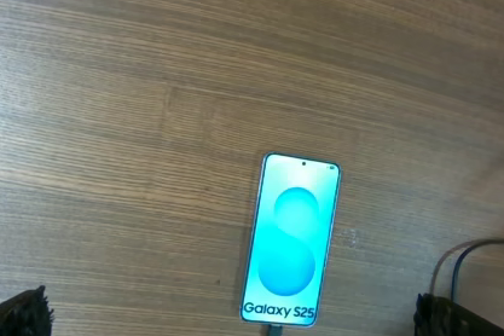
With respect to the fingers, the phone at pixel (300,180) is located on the right.
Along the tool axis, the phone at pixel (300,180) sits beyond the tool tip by 23.2 centimetres.
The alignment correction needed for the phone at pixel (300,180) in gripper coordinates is 5.2 centimetres to the right and 8.0 centimetres down.
